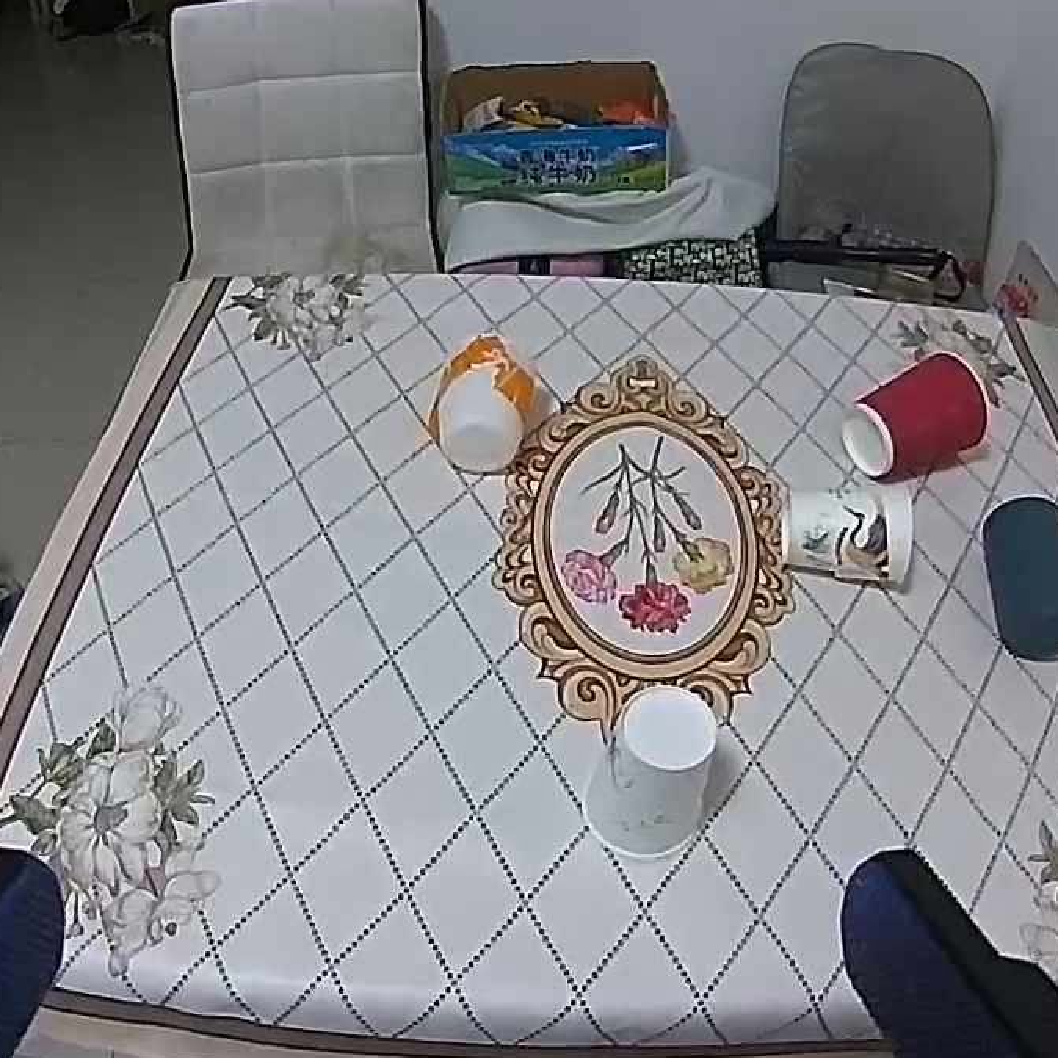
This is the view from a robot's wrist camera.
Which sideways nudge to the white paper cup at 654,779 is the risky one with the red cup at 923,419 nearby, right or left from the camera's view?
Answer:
Right
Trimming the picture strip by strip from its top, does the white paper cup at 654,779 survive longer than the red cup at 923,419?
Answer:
Yes
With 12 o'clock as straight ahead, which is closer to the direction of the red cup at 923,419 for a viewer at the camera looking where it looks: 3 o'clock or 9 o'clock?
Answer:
3 o'clock
